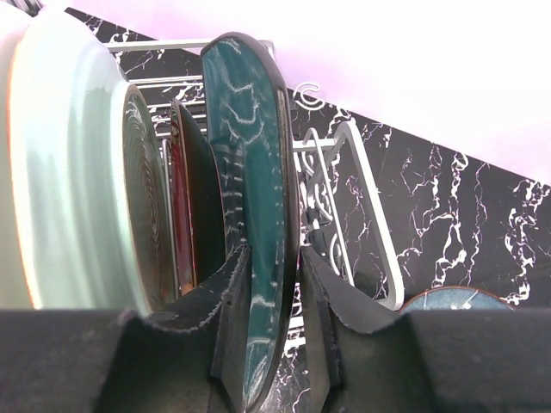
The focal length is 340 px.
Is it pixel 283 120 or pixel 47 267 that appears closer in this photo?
pixel 47 267

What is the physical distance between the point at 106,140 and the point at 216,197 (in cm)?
6.5

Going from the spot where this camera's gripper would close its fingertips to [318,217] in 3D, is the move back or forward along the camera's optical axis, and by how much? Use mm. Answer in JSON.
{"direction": "forward", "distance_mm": 259}

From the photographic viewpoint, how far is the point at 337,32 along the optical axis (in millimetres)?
450

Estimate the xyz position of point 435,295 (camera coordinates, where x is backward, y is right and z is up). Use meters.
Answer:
(-0.439, 0.205, -0.112)

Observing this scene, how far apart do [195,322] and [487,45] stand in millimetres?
481

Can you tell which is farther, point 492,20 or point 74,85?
point 492,20

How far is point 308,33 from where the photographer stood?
0.47 metres

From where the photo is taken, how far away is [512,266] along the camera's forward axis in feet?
1.70

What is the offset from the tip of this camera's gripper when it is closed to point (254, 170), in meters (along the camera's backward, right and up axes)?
(-0.004, -0.009, 0.037)

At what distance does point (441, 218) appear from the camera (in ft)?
1.74

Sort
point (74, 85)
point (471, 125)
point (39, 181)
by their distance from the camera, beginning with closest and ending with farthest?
point (39, 181) < point (74, 85) < point (471, 125)

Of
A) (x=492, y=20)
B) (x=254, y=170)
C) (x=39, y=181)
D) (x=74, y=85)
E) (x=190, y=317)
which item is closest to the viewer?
(x=190, y=317)

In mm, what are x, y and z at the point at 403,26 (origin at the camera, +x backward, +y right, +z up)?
(-414, 154, 228)

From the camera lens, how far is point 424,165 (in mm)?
560

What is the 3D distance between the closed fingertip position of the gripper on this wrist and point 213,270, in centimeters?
3.9

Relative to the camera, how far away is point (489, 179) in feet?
1.86

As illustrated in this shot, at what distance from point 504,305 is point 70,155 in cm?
54.4

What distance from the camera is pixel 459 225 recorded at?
0.53 metres

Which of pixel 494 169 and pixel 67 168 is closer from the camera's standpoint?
pixel 67 168

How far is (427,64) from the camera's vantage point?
1.478 ft

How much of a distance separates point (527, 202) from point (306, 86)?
42.1 cm

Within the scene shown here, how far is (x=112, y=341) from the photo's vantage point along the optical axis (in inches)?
1.29

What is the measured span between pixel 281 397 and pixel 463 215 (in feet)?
1.27

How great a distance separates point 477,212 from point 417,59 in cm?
26.4

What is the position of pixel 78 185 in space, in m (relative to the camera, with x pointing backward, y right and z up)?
(-0.108, -0.064, 0.008)

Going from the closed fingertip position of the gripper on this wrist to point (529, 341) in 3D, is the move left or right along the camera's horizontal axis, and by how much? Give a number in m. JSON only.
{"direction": "right", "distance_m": 0.026}
